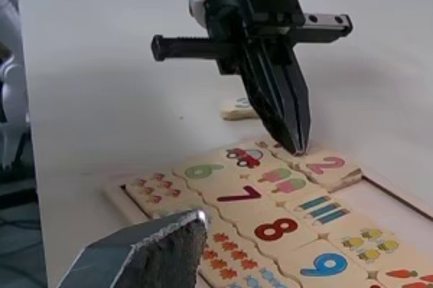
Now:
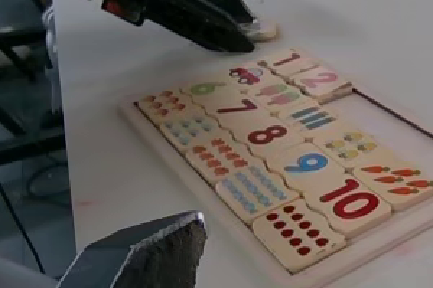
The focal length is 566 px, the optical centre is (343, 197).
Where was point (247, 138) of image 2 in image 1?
[254, 233]
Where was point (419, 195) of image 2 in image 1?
out of view
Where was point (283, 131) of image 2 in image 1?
[293, 225]
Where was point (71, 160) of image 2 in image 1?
[49, 255]
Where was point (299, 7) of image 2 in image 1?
hidden
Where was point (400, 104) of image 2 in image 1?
[415, 195]
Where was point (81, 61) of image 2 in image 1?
[58, 134]
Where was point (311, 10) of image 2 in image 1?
hidden
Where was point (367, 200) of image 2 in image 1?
out of view
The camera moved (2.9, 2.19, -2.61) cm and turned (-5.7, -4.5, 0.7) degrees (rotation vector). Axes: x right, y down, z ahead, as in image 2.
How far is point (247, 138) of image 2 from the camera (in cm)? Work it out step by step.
Same point in image 1: (254, 233)
Lens distortion: small
Corrected for the turn = (254, 233) rotated by (5.7, 4.5, -0.7) degrees = (299, 177)
Parallax in x = 299 - 247 = 52 px
Pixels from centre = 299 - 343 = -44 px
Depth = (focal length · move right - pixels from centre · move ahead) / parallax = (566 · 2.9 - (-44) · (-2.61)) / 52 = (1641.4 - 114.84) / 52 = 1526.56 / 52 = 29.4 cm
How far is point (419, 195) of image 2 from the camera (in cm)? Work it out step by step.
Same point in image 1: out of view, so can't triangulate
Depth ≈ 25.1 cm
